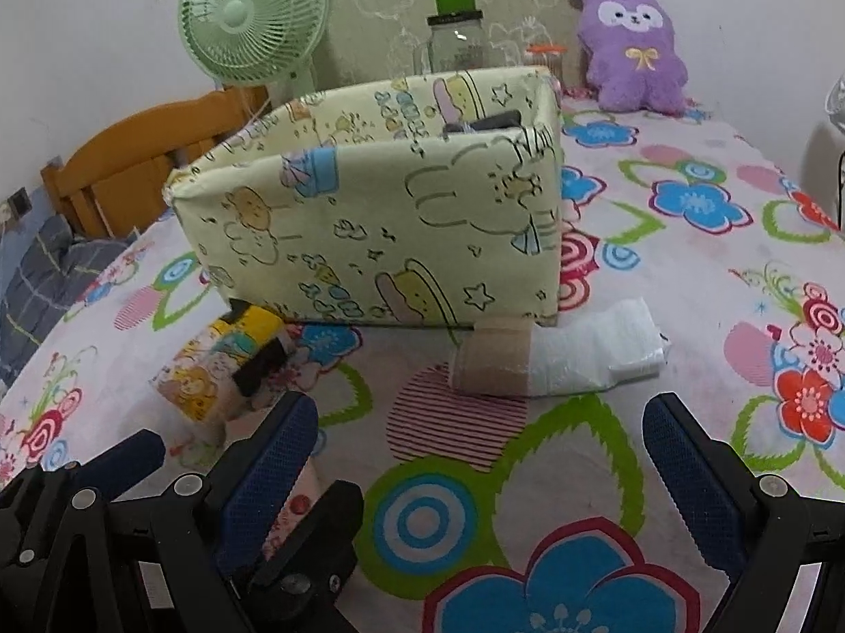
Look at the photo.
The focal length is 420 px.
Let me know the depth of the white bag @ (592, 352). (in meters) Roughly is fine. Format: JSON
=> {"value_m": 0.17}
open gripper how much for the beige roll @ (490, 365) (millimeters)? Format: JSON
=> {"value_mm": 30}
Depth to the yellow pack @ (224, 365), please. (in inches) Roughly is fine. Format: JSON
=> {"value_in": 7}
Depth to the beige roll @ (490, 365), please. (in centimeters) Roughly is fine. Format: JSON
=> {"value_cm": 17}
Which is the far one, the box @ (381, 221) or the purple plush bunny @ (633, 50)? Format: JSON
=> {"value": "purple plush bunny"}
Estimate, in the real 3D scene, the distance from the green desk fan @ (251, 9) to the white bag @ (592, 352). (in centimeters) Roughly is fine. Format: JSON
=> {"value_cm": 50}
